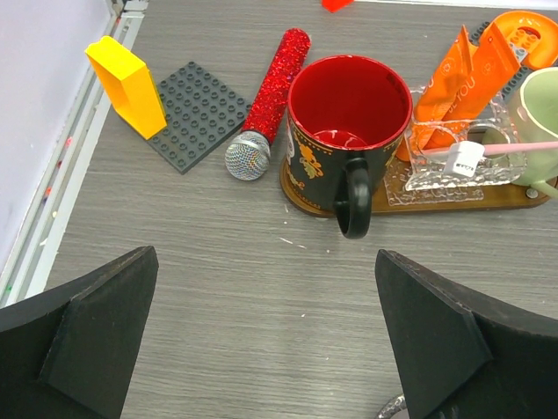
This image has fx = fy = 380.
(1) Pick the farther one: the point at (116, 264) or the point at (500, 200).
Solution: It would be the point at (500, 200).
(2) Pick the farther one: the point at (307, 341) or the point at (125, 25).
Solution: It would be the point at (125, 25).
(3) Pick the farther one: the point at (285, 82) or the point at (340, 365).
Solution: It would be the point at (285, 82).
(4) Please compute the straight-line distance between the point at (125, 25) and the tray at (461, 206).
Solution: The distance is about 557 mm.
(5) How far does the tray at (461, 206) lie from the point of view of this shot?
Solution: Its depth is about 400 mm.
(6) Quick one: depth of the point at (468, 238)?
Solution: Roughly 410 mm from the viewpoint.
